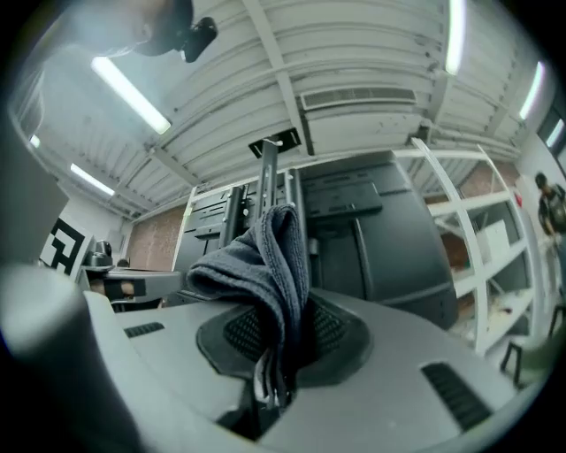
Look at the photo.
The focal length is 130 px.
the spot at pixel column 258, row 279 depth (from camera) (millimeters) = 77
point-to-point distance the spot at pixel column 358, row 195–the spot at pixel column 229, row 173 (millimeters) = 2270
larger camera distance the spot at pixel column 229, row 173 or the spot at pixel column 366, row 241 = spot at pixel column 229, row 173
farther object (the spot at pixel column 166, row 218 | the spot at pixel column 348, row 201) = spot at pixel column 166, row 218
